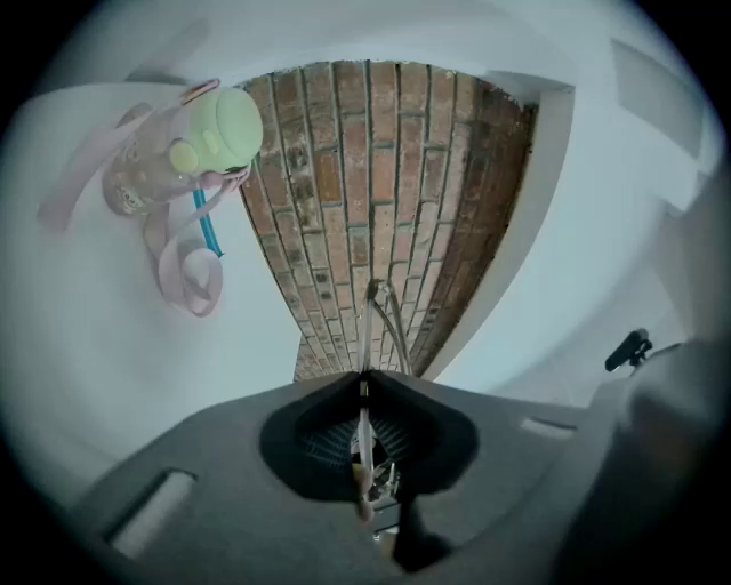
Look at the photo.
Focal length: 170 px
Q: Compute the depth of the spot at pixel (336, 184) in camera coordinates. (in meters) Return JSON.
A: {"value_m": 0.341}
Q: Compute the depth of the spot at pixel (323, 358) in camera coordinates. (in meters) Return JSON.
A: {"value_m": 0.918}
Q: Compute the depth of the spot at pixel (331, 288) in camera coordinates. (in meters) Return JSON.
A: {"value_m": 0.555}
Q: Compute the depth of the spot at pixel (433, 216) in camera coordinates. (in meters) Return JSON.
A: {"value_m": 0.416}
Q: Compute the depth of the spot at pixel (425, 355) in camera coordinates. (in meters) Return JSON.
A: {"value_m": 1.063}
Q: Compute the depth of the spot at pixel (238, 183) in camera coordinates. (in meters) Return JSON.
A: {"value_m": 0.119}
